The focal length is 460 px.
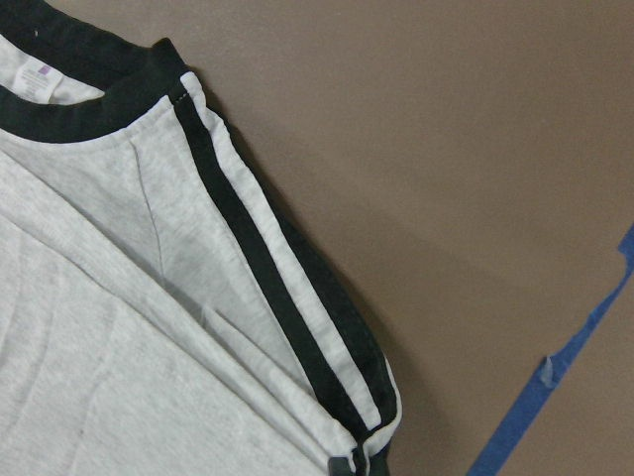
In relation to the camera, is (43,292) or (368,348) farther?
(43,292)

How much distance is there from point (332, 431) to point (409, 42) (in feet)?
0.581

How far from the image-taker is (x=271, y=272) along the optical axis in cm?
21.8

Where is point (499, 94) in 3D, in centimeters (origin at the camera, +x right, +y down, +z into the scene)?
(7.8, -6.1, 19.8)

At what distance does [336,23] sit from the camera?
213 millimetres

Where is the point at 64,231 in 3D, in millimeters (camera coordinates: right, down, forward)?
(-134, -3, 242)

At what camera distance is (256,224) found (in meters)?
0.220

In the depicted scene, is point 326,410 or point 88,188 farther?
point 88,188

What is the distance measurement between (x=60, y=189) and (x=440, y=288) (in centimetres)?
20.1

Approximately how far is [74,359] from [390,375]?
0.540 feet

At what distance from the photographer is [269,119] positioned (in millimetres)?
220

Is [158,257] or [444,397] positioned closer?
[444,397]

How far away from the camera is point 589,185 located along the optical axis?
0.623 ft

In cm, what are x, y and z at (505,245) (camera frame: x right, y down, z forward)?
(8.0, 0.4, 19.6)

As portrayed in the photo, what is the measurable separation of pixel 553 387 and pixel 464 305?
1.91 inches

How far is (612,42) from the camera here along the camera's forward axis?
18.8 cm

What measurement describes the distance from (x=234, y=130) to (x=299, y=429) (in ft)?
0.471

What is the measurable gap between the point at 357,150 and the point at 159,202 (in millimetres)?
102

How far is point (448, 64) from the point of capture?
0.202 metres

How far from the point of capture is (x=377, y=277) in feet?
0.681

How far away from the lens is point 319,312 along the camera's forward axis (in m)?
0.212
